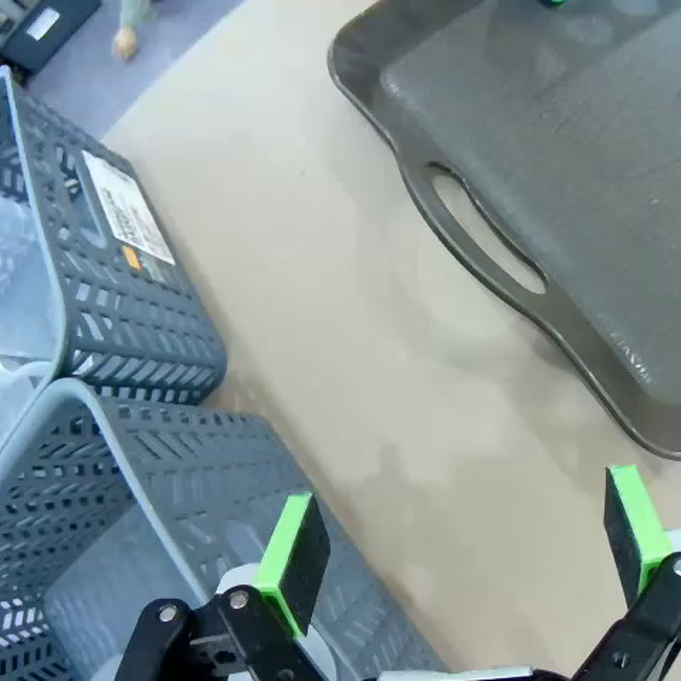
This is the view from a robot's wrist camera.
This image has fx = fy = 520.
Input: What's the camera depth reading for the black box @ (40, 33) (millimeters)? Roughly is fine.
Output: 1635 mm
